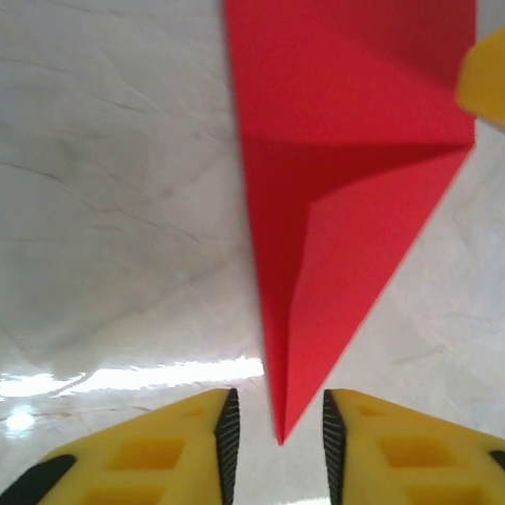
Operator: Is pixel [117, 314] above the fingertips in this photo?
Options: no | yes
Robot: yes
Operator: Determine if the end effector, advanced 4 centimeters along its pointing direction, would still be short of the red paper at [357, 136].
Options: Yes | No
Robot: Yes
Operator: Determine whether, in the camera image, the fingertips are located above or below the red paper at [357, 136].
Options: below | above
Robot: below
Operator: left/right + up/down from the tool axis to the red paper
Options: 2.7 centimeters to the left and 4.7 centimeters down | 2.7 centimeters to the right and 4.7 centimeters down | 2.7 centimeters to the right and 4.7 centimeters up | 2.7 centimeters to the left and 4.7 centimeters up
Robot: 2.7 centimeters to the right and 4.7 centimeters up
